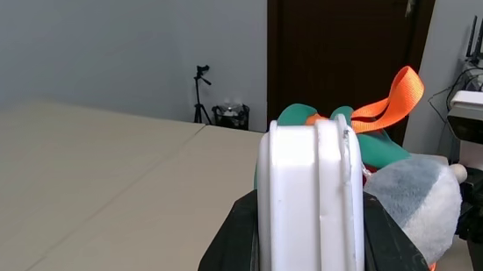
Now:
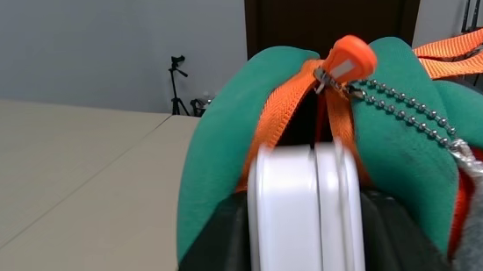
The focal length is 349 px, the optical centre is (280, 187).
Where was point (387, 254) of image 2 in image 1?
on the gripper
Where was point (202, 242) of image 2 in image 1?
on the gripper
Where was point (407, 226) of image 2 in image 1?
on the gripper
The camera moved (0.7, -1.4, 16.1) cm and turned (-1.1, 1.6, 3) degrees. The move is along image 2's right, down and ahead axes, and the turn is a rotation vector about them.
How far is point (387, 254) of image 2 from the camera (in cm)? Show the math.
Same point in image 1: it moves with the camera, so can't triangulate
Estimated depth ~ 8.3 cm
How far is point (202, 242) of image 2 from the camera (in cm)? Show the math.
Same point in image 1: it moves with the camera, so can't triangulate
Estimated depth ~ 8.8 cm
